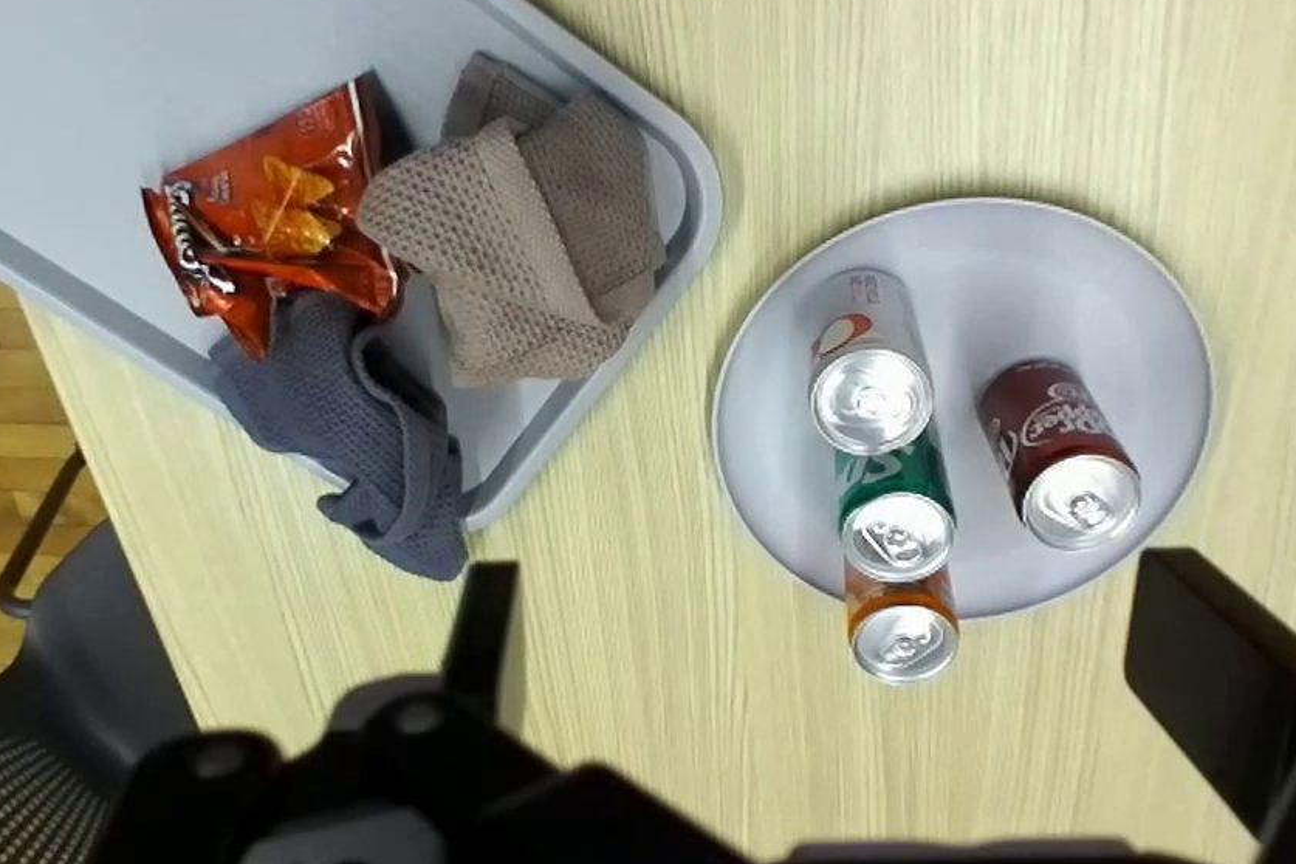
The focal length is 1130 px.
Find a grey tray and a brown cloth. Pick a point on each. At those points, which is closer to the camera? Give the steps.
Grey tray: pixel (85, 48), depth ≈ 58.4 cm
Brown cloth: pixel (513, 211), depth ≈ 50.0 cm
Compare the depths: 50.0 < 58.4
Closer: brown cloth
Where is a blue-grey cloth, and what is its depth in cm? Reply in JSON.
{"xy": [327, 401], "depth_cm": 58.4}
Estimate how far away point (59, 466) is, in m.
1.65
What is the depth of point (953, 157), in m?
0.56
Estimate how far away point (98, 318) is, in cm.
65.2
